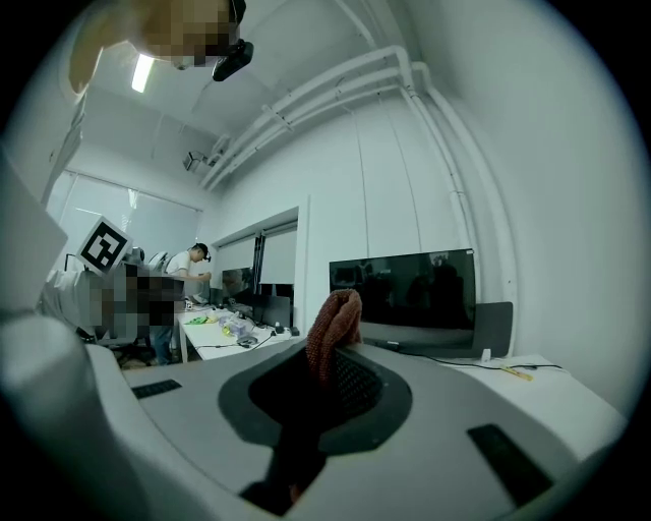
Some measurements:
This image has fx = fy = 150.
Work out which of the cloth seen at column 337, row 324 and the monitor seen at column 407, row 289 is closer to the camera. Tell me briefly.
The cloth, I think.
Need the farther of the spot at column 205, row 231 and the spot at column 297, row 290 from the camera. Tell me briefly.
the spot at column 205, row 231
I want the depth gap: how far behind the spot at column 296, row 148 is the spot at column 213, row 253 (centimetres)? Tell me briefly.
93.3 cm behind.
